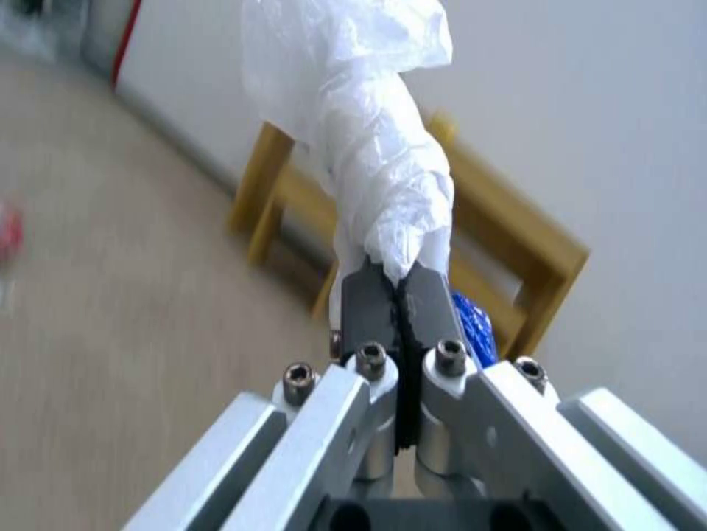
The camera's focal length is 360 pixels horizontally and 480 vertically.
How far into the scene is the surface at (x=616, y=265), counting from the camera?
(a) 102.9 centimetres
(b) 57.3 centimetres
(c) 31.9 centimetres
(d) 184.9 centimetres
(d) 184.9 centimetres
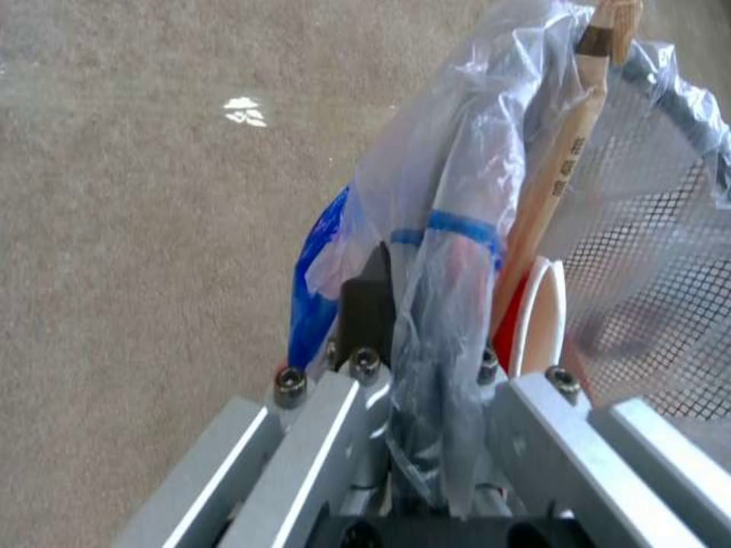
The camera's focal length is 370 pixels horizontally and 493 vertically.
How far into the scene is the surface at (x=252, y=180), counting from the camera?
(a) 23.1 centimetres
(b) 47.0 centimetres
(b) 47.0 centimetres
